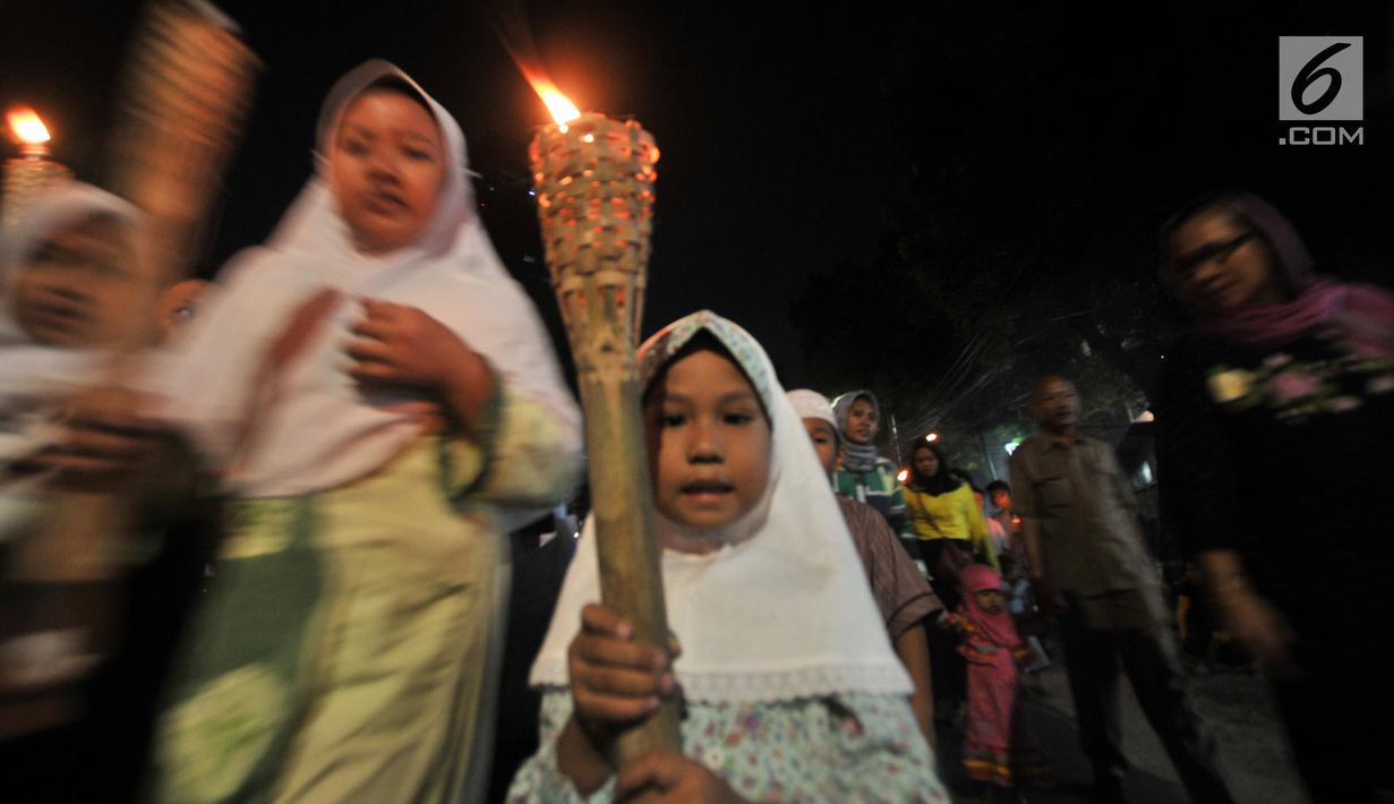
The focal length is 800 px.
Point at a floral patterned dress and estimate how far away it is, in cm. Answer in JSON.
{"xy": [771, 751], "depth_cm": 77.8}
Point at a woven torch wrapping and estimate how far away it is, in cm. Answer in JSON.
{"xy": [597, 231], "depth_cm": 62.3}
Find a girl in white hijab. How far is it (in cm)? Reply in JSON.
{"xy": [358, 473], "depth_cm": 78.0}
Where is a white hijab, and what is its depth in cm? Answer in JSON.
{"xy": [319, 378], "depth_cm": 79.9}
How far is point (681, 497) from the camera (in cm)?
85.3
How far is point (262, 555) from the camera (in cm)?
75.2
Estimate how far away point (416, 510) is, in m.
0.78
